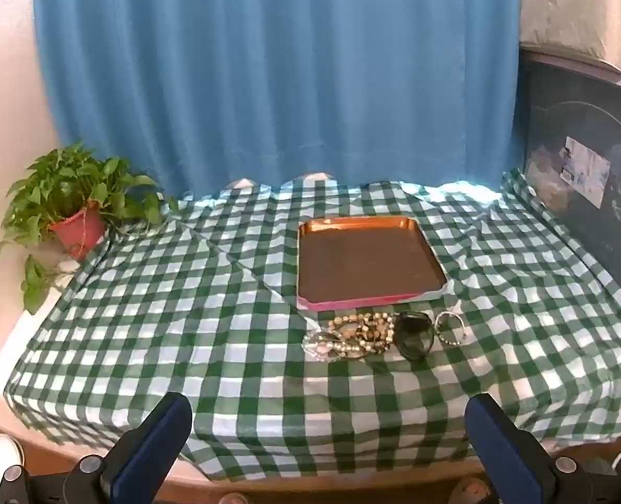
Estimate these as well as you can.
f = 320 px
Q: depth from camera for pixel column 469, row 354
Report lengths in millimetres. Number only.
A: 401
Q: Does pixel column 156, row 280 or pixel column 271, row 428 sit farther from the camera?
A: pixel column 156, row 280
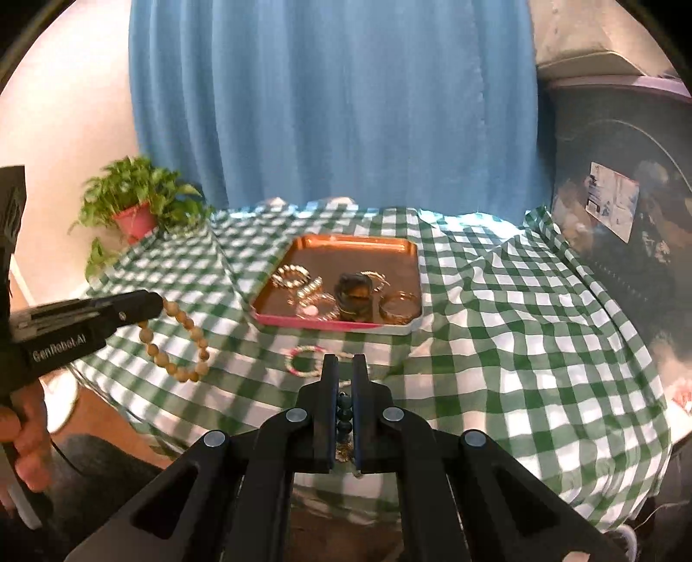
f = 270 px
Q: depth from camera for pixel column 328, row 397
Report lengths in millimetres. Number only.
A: 87
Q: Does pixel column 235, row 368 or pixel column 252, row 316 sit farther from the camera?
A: pixel column 252, row 316
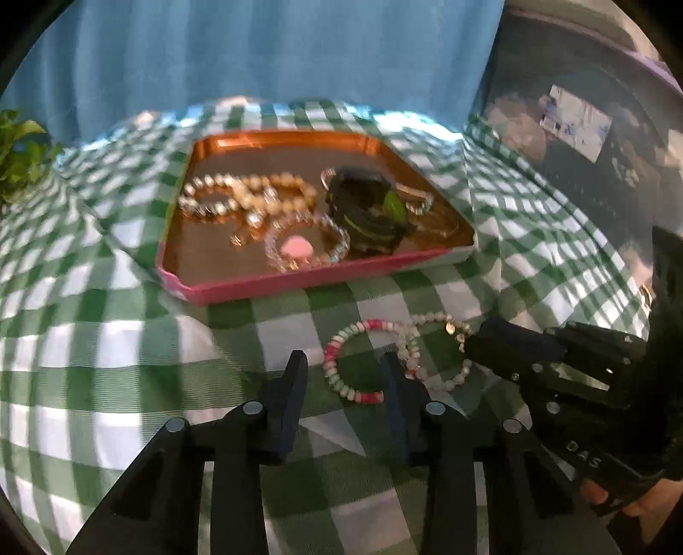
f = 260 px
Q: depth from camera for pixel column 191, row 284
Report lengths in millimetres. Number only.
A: 148
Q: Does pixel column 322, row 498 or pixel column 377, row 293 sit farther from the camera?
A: pixel column 377, row 293
